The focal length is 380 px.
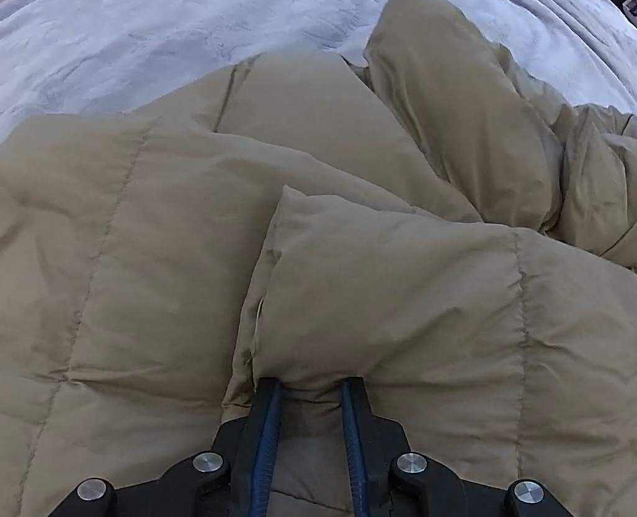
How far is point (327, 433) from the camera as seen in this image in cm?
10.1

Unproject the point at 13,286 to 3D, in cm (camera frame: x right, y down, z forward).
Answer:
(-10.4, 0.7, 10.2)

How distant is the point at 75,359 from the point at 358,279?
85mm

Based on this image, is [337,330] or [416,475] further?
[337,330]

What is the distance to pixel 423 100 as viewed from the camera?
152 mm

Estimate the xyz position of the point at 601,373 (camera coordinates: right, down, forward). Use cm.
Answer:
(8.8, 3.3, 9.2)

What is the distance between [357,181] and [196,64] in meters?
0.160

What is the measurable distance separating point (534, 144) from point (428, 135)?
0.053 meters

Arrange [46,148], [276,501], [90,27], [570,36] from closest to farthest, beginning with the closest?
1. [276,501]
2. [46,148]
3. [90,27]
4. [570,36]

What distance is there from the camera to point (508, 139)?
150mm

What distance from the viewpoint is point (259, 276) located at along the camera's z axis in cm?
10.7

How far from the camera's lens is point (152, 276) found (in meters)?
0.106

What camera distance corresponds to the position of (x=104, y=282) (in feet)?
0.341

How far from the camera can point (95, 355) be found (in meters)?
0.096

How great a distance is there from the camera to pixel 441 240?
10.5 centimetres

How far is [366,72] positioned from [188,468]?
6.63 inches

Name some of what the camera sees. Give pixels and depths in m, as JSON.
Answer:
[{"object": "tan puffer jacket", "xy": [160, 265], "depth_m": 0.107}]

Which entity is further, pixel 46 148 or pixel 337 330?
pixel 46 148
